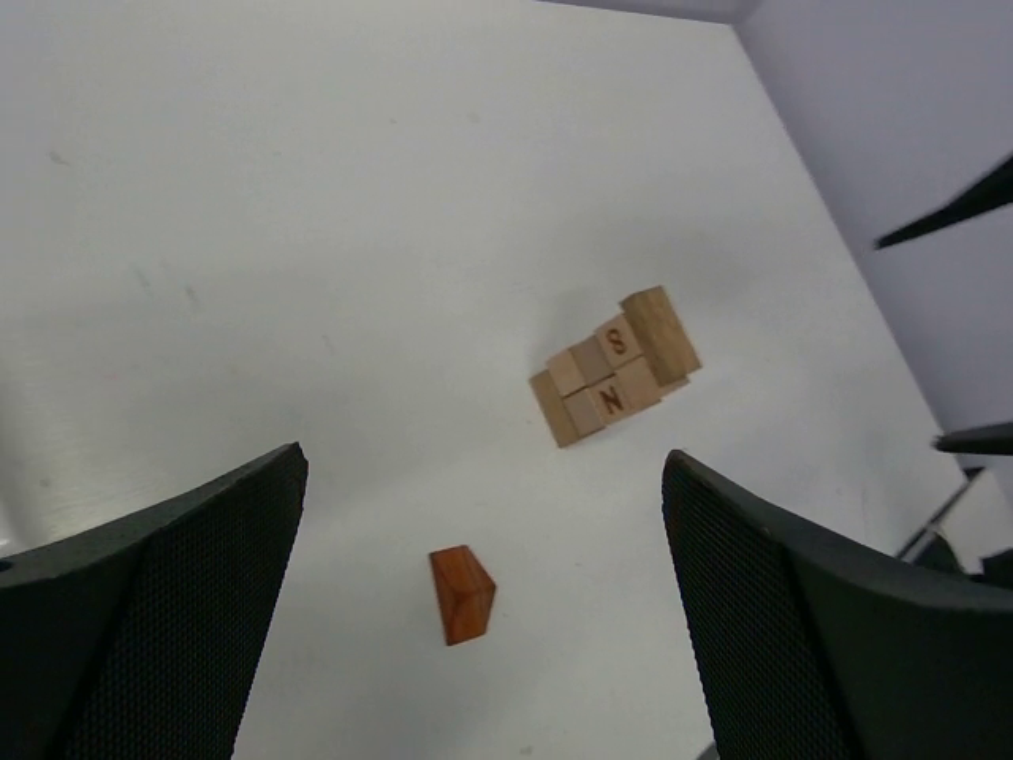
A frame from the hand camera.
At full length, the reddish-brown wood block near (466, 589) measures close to 5.8 cm.
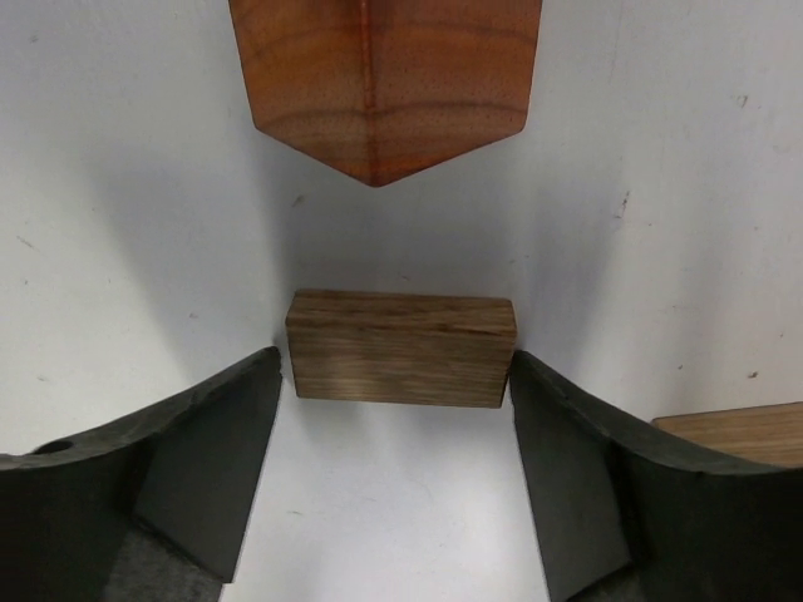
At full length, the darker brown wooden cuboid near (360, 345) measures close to 5.8 cm.
